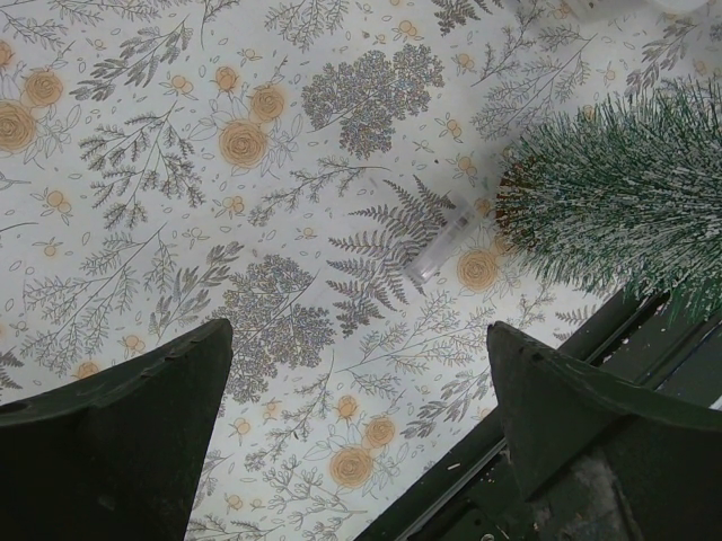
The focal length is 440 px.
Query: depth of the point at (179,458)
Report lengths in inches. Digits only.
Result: 4.2
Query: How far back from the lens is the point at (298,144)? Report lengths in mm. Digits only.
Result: 381
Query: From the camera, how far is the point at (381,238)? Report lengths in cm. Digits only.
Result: 39.5
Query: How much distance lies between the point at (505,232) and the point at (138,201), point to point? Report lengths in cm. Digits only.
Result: 32.5
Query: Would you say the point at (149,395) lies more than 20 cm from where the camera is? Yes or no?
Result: No
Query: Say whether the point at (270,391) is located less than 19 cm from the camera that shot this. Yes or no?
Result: No
